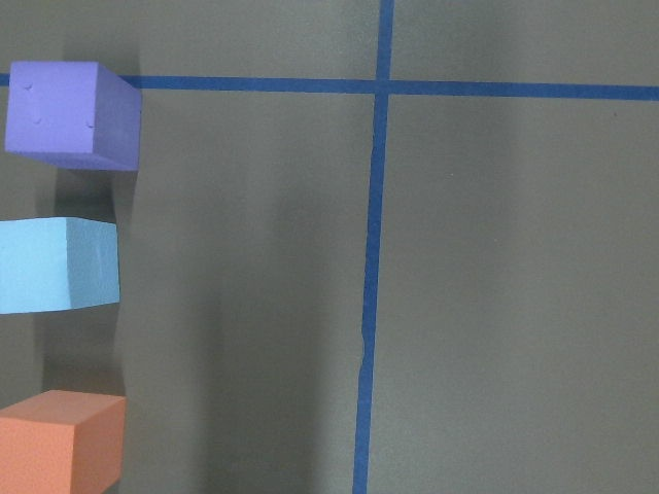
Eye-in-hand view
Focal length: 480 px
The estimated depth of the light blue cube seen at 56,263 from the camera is 29.7 cm.
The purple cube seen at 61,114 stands 5.9 cm high.
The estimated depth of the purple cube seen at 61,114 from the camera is 30.5 cm.
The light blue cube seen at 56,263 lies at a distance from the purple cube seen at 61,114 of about 9.6 cm.
